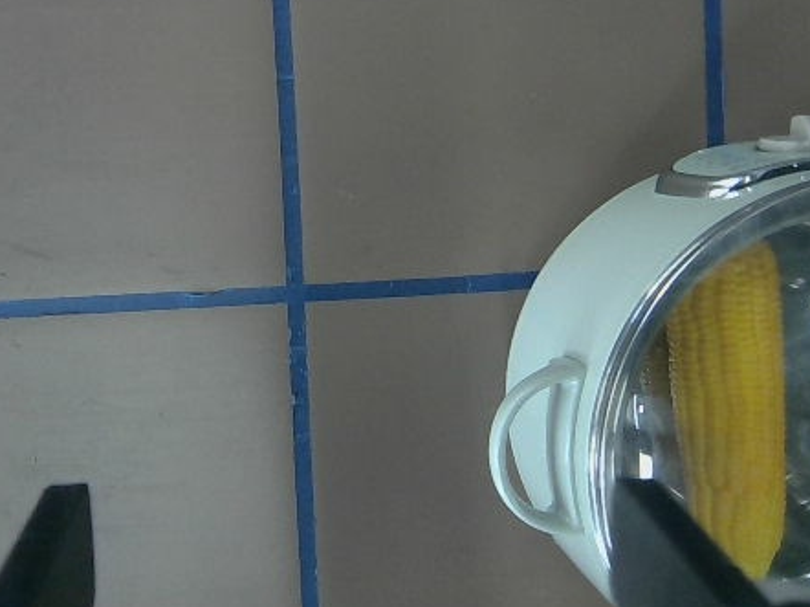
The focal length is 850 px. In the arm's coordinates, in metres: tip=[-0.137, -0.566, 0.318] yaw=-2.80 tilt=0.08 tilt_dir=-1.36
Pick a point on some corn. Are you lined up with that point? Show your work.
Corn: pixel (726, 371)
Going straight down, the gripper lands at: (295, 279)
Offset right in the picture ~ 0.196 m
Offset up in the picture ~ -0.033 m
Picture right, in the arm's axes = (cos(yaw), sin(yaw)) = (cos(-2.80), sin(-2.80)) = (-0.942, -0.335)
Picture up, in the arm's axes = (-sin(yaw), cos(yaw)) = (0.335, -0.942)
Move = offset right * picture right + offset up * picture up = 0.196 * (-0.942, -0.335) + (-0.033) * (0.335, -0.942) = (-0.196, -0.035) m
Target = tip + move = (-0.137, -0.566) + (-0.196, -0.035) = (-0.333, -0.601) m
Distance to move = sqrt((-0.196)**2 + (-0.035)**2) = 0.199 m
Lined up (within 0.02 m)? 0.199 >= 0.02, so no
